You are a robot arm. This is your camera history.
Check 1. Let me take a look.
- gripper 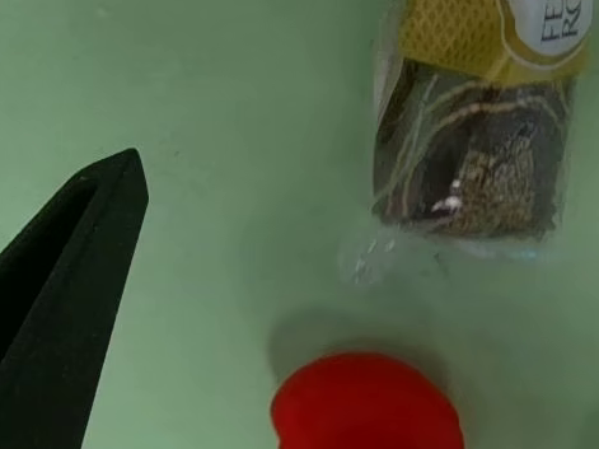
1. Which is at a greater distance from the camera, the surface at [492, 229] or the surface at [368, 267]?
The surface at [368, 267]
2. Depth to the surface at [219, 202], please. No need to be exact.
8 inches
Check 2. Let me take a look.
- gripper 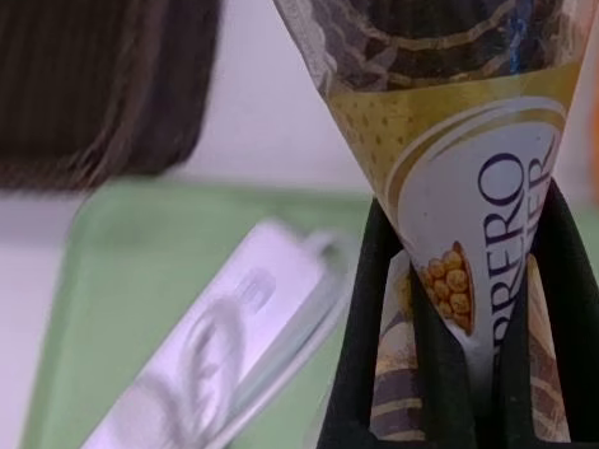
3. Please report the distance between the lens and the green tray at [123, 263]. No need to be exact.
19 inches
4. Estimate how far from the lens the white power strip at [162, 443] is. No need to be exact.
16 inches
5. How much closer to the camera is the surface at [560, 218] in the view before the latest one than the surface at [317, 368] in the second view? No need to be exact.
9 inches
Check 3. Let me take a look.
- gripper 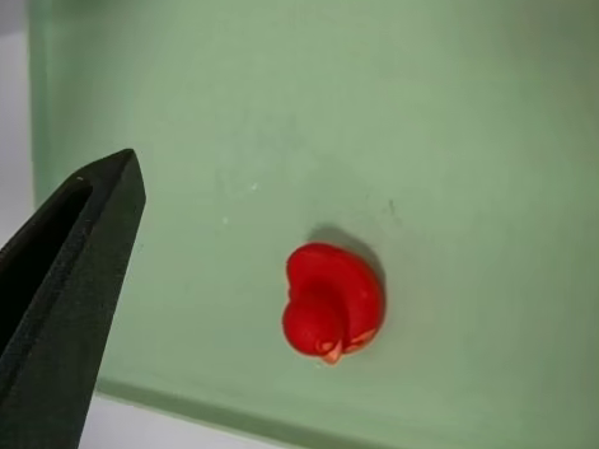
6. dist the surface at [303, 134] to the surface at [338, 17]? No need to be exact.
2 inches
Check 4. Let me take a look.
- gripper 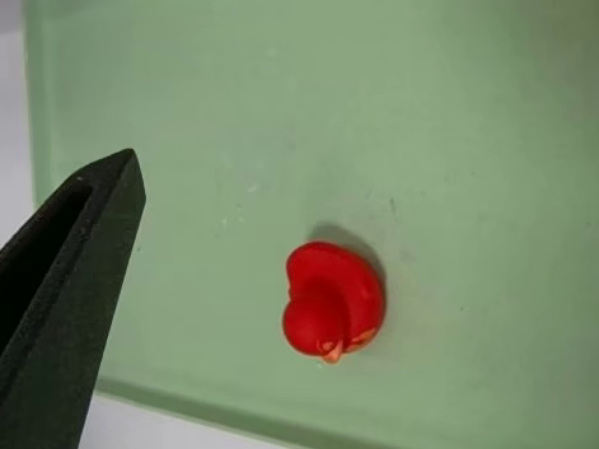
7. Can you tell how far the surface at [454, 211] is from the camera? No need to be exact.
13 inches
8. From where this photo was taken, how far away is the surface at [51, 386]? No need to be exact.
4 inches
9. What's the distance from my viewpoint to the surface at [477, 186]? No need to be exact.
13 inches
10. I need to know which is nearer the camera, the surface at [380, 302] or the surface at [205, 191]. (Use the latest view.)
The surface at [380, 302]
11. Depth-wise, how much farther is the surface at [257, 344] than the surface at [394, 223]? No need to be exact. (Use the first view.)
2 inches
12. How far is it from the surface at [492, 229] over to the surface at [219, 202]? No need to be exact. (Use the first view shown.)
3 inches
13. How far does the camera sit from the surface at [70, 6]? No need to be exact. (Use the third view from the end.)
22 inches
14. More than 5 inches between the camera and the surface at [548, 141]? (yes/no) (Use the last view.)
Yes
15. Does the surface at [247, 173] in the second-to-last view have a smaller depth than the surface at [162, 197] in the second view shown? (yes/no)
Yes
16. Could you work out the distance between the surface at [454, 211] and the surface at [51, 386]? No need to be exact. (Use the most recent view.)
10 inches
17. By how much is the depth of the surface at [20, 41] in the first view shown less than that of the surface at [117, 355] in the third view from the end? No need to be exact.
10 inches
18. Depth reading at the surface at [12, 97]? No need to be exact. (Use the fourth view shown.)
22 inches
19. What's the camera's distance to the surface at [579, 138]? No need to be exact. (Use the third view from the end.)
16 inches
